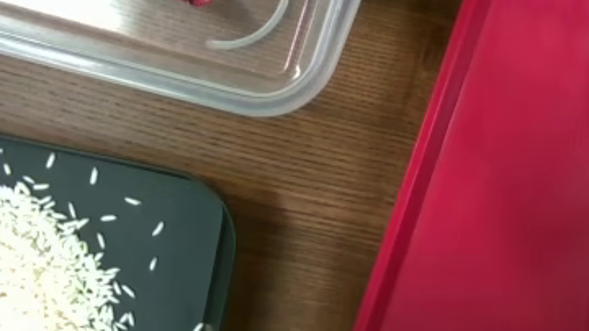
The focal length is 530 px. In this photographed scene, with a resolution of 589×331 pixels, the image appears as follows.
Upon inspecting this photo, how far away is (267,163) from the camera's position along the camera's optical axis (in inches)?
9.27

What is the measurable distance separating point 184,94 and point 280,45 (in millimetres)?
46

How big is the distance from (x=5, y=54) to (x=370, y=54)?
0.495 ft

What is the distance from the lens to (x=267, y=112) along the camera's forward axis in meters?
0.231

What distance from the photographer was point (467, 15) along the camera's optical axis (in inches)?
8.82

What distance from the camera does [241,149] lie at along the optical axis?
0.235 meters

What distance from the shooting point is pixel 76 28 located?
0.746ft

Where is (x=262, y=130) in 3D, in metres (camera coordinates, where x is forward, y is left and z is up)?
(0.234, 0.013, 0.015)

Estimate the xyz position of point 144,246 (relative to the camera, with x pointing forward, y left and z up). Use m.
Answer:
(0.236, 0.064, -0.035)

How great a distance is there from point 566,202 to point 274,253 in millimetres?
136

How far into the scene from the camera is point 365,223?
9.41 inches

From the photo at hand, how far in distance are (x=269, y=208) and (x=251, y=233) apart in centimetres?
1.4

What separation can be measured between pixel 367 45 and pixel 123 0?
10.2 cm

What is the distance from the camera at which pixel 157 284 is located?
23.8cm

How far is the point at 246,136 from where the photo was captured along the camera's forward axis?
0.768 feet

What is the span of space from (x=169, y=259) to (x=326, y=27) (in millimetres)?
121

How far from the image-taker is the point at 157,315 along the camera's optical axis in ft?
0.785

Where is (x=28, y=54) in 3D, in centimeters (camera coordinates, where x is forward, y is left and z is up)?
(22.8, 10.8, 4.5)
